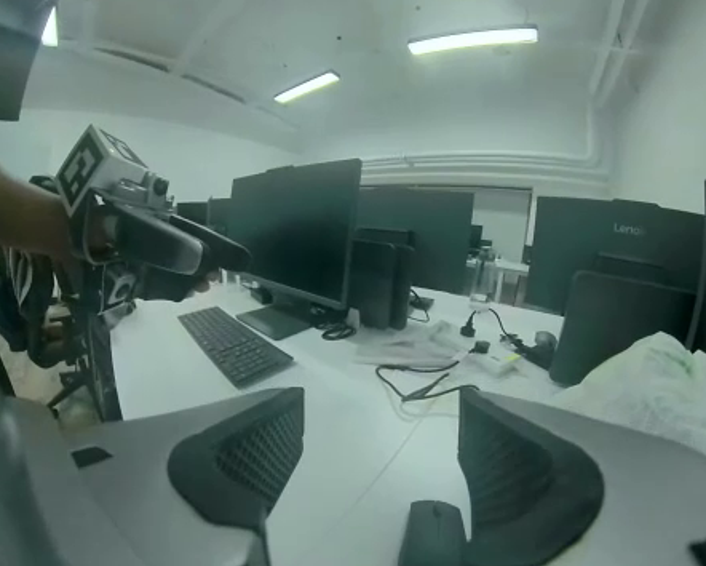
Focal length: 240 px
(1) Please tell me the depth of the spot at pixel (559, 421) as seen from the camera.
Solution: 5.8 cm
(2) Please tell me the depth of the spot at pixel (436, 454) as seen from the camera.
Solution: 28.7 cm
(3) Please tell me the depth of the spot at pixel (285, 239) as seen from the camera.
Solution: 60.5 cm
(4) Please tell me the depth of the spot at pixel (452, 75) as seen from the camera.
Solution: 244.8 cm
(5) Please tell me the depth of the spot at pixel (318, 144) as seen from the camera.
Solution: 434.6 cm
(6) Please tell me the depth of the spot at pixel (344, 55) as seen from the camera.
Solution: 248.9 cm
